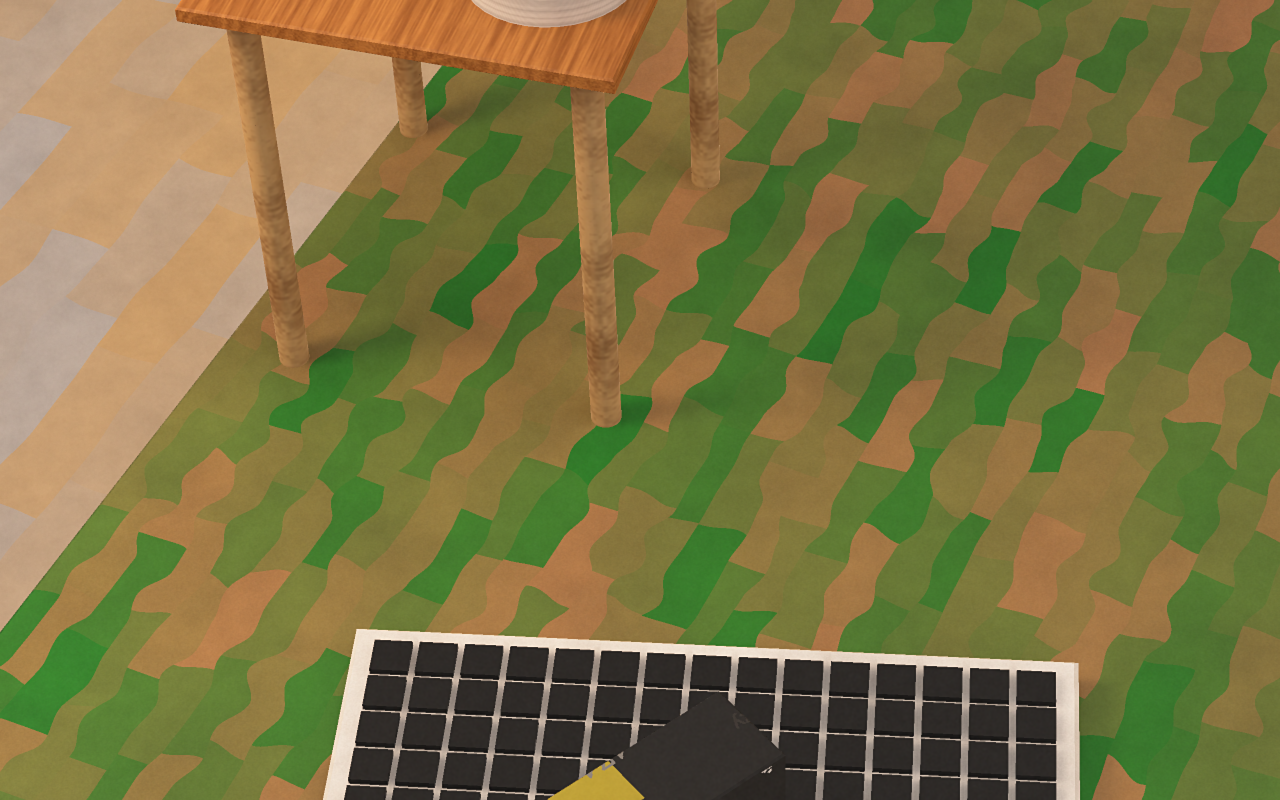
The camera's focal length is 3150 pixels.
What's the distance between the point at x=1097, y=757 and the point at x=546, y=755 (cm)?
22
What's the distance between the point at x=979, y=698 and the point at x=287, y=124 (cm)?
162
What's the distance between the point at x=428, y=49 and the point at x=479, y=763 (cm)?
29
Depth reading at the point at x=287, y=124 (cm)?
279
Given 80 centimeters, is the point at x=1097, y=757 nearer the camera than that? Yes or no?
no
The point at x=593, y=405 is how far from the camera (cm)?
141
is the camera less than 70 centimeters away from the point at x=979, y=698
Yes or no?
no
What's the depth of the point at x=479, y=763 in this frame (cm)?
127
